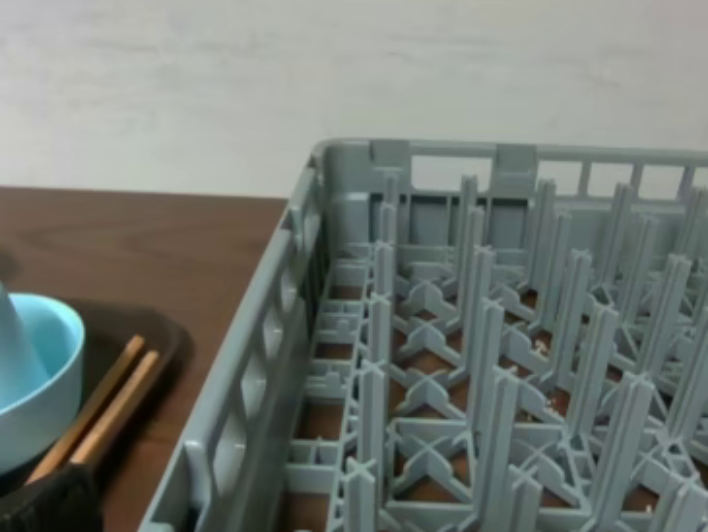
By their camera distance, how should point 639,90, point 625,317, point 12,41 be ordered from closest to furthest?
point 625,317 → point 639,90 → point 12,41

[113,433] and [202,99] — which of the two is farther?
[202,99]

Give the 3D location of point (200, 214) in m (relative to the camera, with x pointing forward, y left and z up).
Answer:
(0.601, 0.142, 0.048)

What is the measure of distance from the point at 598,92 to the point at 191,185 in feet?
1.292

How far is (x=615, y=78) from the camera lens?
1.759 ft

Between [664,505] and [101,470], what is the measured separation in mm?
261

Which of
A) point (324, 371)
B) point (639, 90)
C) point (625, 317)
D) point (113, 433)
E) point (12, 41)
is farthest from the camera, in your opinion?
point (12, 41)

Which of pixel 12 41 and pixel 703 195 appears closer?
pixel 703 195

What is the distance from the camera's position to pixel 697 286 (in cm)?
43.8

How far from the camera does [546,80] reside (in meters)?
0.545

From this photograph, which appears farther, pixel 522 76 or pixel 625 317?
pixel 522 76

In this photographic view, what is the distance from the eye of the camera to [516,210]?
47.7 centimetres

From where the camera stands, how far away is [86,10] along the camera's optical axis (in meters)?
0.570

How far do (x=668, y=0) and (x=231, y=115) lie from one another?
1.278ft

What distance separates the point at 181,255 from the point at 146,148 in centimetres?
15.4

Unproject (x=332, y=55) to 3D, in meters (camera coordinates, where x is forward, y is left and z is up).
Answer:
(0.560, 0.017, 0.184)

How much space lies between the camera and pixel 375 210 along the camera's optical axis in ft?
1.591

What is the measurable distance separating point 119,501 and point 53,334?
0.357 feet

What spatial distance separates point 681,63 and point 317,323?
0.388 metres

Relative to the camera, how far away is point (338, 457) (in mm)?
305

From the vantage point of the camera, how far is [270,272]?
0.982 feet

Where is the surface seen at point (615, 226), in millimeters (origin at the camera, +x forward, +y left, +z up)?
(443, -189, 29)

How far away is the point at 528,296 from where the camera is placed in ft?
1.538
